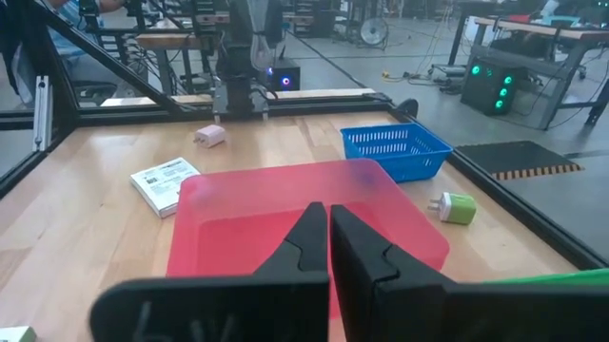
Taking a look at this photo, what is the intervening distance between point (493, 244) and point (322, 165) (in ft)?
0.785

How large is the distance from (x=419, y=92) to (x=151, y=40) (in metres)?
3.109

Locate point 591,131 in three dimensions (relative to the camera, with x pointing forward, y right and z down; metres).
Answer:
(2.962, 2.769, -0.365)

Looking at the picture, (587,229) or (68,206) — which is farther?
(587,229)

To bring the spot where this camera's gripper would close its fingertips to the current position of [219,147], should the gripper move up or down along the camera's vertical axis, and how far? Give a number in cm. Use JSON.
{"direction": "up", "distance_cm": 6.0}

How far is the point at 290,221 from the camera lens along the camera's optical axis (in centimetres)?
41.3

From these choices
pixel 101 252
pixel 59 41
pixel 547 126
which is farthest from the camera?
pixel 547 126

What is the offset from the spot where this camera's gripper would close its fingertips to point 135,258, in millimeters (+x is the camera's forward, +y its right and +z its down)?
(242, -204, 84)

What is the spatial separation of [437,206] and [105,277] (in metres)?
0.419

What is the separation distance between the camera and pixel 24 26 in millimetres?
554

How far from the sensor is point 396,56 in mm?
4190

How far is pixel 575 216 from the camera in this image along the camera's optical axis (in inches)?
73.00

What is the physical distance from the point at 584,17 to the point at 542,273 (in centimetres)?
376.0

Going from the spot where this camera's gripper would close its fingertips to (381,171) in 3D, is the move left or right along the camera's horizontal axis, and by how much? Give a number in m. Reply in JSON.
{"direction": "right", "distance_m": 0.089}

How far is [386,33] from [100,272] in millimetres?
4667

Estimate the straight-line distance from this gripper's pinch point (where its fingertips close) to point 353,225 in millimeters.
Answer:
25

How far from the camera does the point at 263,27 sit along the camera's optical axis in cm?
44.4

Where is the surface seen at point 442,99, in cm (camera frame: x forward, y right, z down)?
(368.0, 165.1, -83.9)

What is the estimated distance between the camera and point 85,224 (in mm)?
396

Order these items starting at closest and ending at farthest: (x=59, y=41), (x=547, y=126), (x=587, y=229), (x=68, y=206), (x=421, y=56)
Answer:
(x=68, y=206) < (x=59, y=41) < (x=587, y=229) < (x=547, y=126) < (x=421, y=56)

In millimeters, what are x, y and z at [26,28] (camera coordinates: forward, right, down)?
(557, -505, -255)

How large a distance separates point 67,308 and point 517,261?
1.597 feet

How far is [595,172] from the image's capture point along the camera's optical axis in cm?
231.0

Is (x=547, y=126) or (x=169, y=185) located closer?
(x=169, y=185)

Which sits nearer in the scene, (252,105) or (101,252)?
(101,252)

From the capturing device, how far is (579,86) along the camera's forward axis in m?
3.150

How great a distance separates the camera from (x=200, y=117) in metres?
0.697
